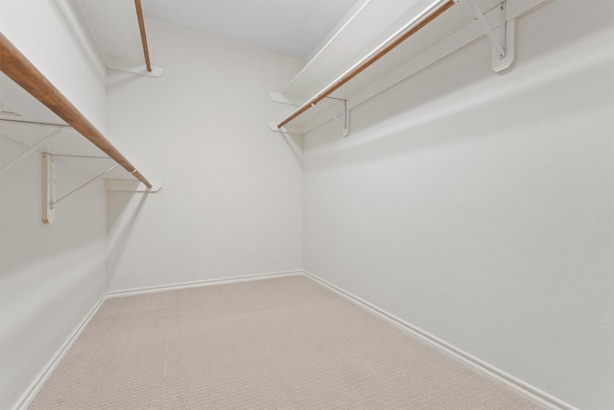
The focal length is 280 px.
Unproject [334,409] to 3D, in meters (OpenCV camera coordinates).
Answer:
(0.10, 0.74, 1.02)

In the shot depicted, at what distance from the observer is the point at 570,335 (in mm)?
966

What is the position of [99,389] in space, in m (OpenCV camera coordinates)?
(-0.83, 0.73, 1.12)

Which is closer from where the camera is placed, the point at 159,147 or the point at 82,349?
the point at 82,349

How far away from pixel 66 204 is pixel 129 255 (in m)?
0.97

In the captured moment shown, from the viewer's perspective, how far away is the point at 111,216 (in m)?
2.25

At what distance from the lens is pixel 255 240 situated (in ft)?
8.94

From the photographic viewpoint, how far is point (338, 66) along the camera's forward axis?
2.29 metres

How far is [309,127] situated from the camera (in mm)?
2773

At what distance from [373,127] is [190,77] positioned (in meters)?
1.68

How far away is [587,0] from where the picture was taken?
932mm

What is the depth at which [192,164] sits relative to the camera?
98.0 inches

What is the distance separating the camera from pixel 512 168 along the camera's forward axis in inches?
44.8

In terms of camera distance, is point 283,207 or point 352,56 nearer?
point 352,56

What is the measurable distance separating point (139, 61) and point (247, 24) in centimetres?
93

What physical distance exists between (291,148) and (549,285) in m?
2.30

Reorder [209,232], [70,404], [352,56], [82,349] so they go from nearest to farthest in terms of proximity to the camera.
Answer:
[70,404]
[82,349]
[352,56]
[209,232]

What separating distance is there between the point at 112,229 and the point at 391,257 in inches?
84.0

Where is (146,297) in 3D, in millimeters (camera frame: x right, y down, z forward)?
(-1269, 727, 2230)

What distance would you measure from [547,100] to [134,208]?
8.72ft

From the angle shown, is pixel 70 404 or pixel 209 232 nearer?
pixel 70 404

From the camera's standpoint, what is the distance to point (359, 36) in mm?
1888

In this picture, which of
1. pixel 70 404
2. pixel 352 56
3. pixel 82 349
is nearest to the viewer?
pixel 70 404
